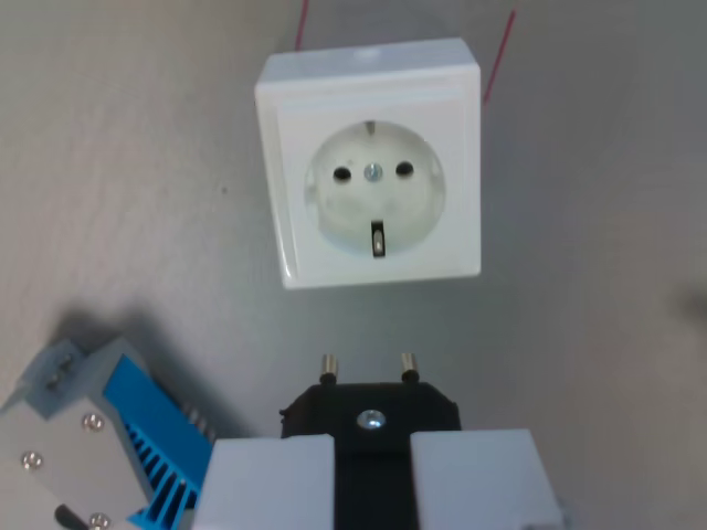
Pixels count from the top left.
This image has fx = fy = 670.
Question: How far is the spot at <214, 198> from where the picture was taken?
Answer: It's 0.239m away.

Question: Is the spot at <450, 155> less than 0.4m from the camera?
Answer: yes

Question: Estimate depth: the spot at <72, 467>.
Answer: About 0.242m from the camera.

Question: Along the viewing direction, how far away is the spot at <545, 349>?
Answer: It's 0.266m away.

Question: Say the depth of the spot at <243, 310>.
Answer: About 0.259m.

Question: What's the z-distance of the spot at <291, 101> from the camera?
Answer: 0.176m.

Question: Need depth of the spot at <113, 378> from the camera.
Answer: 0.246m from the camera.

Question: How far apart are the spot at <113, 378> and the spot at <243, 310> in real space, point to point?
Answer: Roughly 0.052m.

